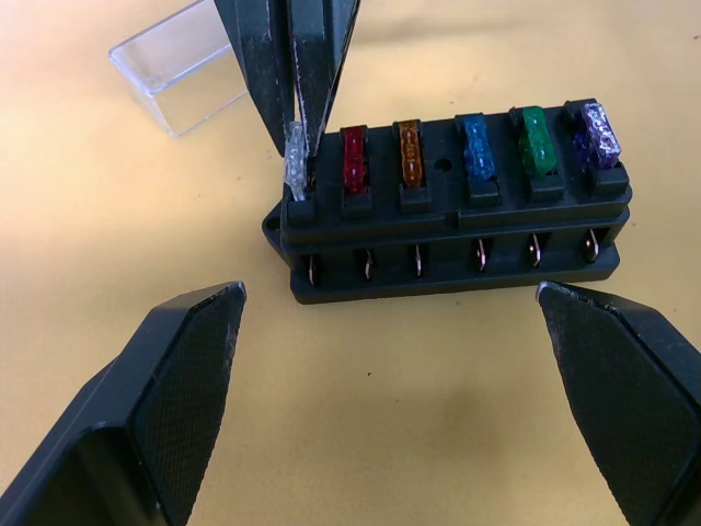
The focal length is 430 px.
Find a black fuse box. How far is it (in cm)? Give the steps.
Location: (454, 235)
Endpoints: (263, 226), (628, 185)
Size in the image = √((628 − 263)² + (226 − 185)²) = 367 px
True size ≈ 10.5 cm
Depth = focal length × true size ÷ size in the image = 430 × 10.5 ÷ 367 = 12.3 cm
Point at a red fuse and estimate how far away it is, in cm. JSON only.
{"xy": [354, 136], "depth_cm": 11.9}
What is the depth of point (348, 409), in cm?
11.7
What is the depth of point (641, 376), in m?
0.067
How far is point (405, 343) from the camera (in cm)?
12.6
